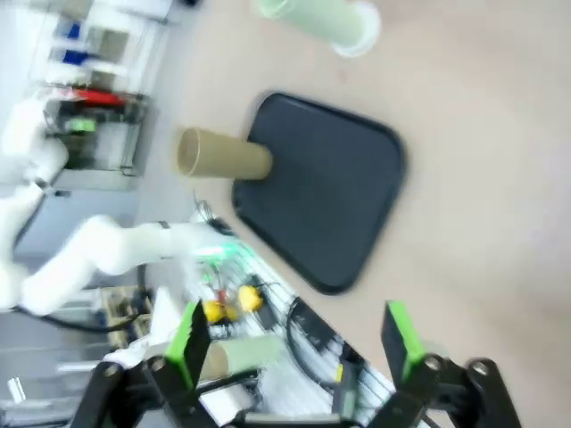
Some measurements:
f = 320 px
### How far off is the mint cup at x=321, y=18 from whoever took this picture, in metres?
Approximately 0.359m.

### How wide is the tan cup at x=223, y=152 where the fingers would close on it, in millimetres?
Around 74mm across.

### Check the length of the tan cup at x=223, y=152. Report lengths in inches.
7.1in or so.

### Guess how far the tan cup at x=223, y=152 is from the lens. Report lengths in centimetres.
50.1cm from the camera.

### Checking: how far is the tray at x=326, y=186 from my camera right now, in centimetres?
About 48.8cm from the camera.

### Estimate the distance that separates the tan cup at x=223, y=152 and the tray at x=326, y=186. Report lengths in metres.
Just about 0.173m.

